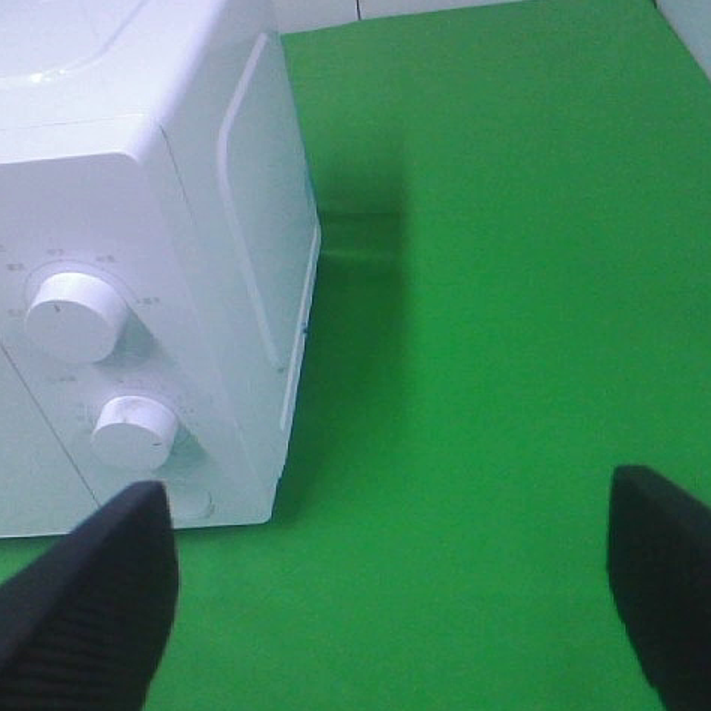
[request] The gripper tips — how far from the round button at [135, 428]?
[reply] approx 24.6 centimetres
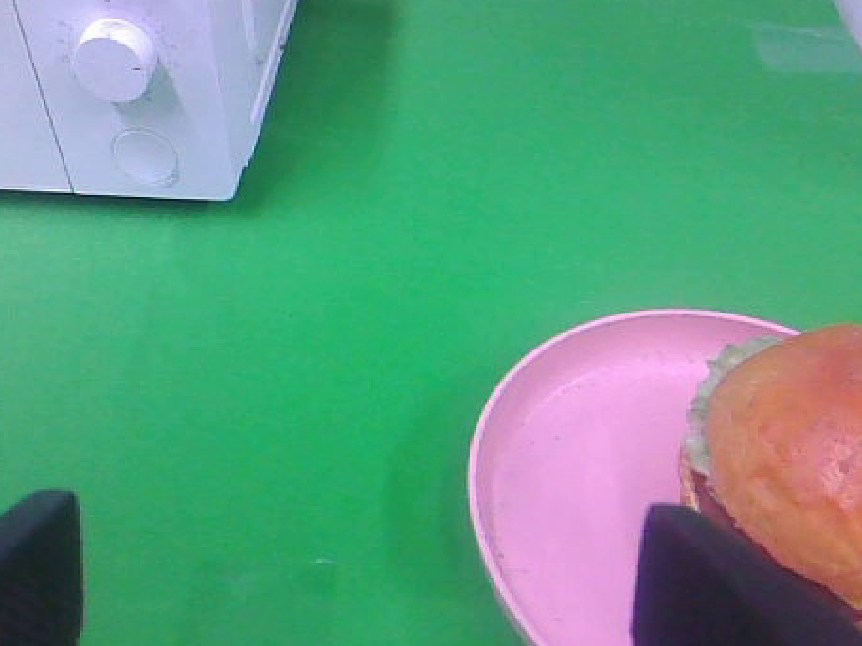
[request] The gripper tips — how far from the pink plate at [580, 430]?
[reply] approx 31.9 centimetres
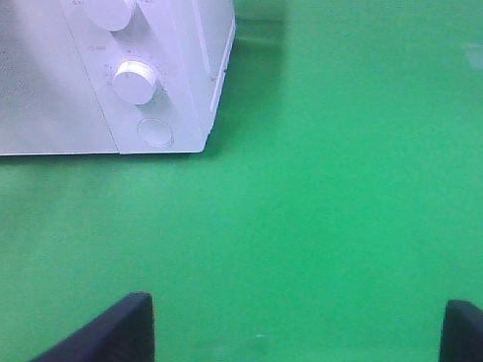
[request] The gripper tips — how far from the round button at [108, 3]?
[reply] approx 36.3 centimetres
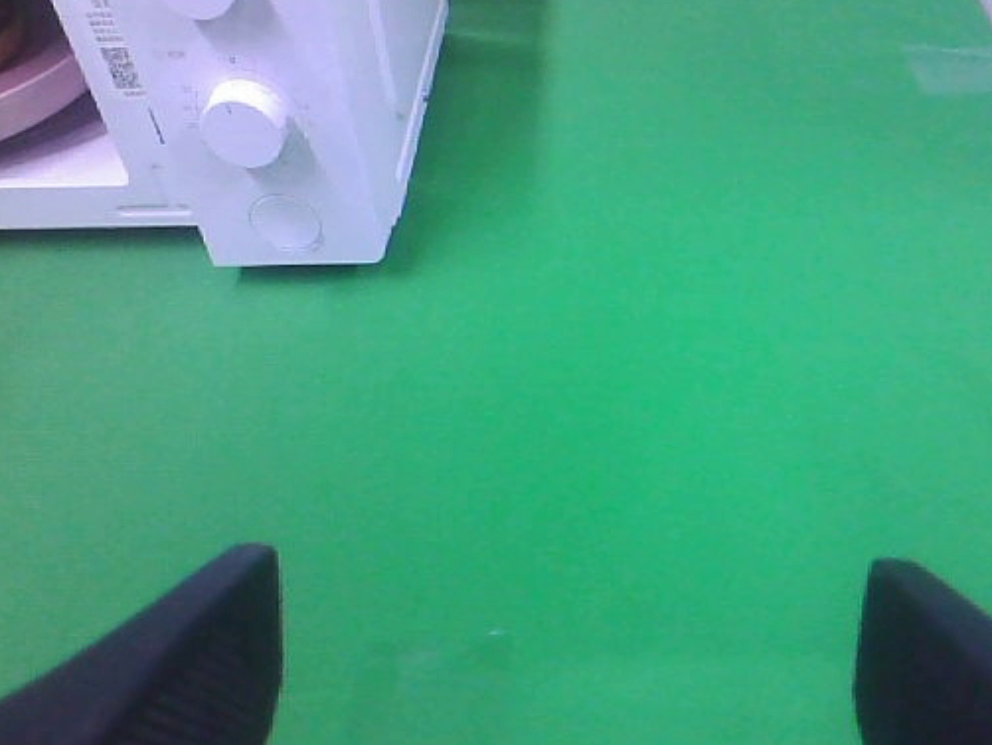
[request] The gripper tips — how far from the white microwave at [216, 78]?
[reply] approx 39.1 centimetres
